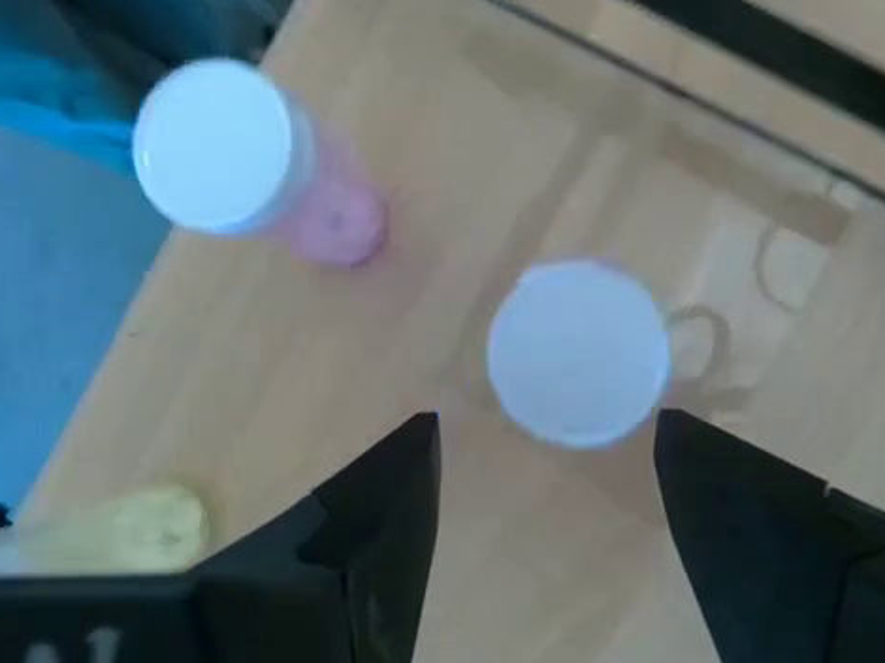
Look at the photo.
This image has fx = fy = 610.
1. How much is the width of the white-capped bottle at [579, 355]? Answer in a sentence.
The width across the white-capped bottle at [579, 355] works out to 25 millimetres.
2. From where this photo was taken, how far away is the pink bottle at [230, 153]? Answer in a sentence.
The pink bottle at [230, 153] appears at a camera distance of 92 millimetres.
